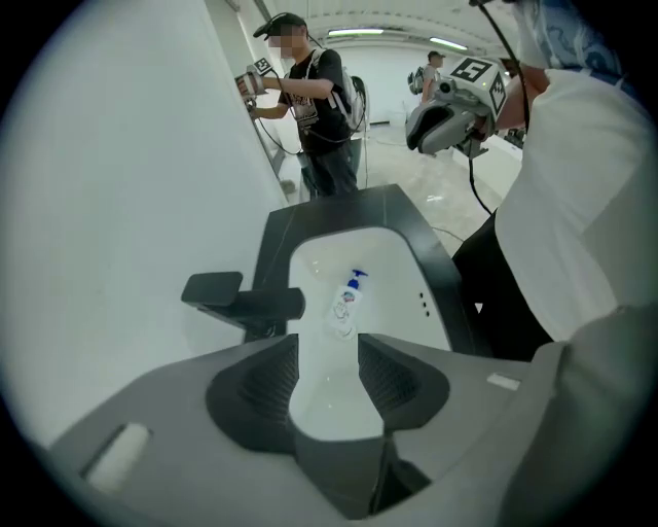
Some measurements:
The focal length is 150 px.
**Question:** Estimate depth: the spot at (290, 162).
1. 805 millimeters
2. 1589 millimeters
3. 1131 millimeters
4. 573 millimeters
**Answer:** 2.

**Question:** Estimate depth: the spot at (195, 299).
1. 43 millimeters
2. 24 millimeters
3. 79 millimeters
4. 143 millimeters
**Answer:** 4.

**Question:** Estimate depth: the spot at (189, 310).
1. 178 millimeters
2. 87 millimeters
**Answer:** 1.

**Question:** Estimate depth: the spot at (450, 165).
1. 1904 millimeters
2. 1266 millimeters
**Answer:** 1.

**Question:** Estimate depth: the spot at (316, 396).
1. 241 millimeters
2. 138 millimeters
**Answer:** 1.

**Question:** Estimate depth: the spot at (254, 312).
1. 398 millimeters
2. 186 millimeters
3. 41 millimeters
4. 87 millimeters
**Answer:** 2.

